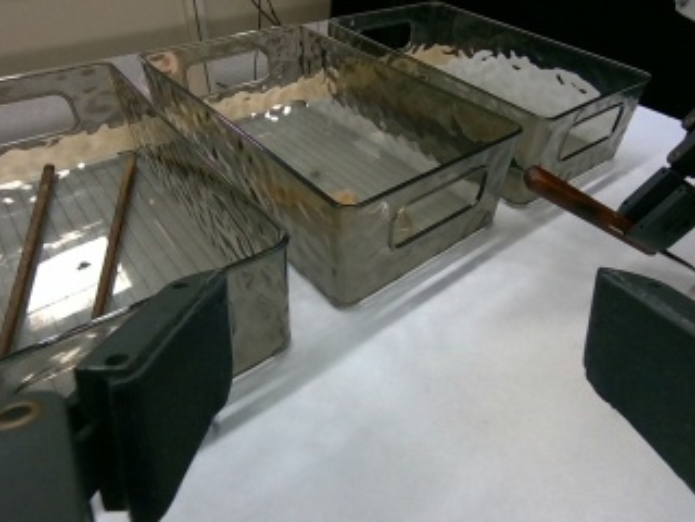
Which is nearer in depth, the point at <35, 251> or the fork located at <589, 214>? Tell me briefly.
The fork located at <589, 214>, I think.
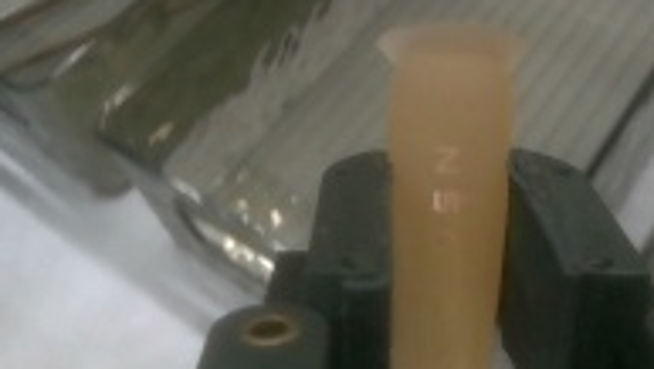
Which is nearer in depth, the pale plastic handle located at <445, 245> or the point at <123, 147>? Tell me briefly.
The pale plastic handle located at <445, 245>, I think.
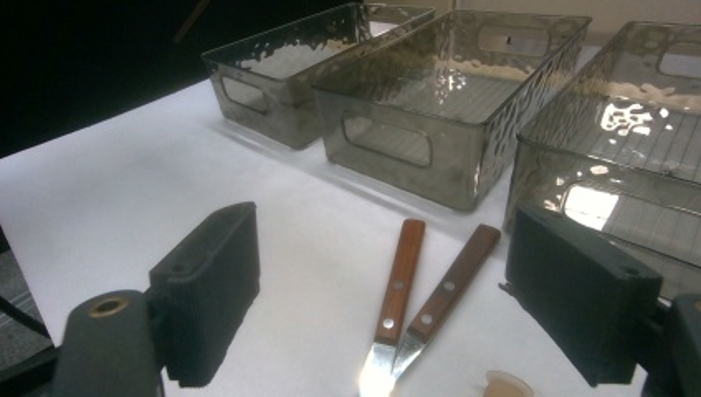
Which is nearer in depth, the point at <460, 252> or the point at <620, 305>? Tell me briefly.
The point at <620, 305>, I think.
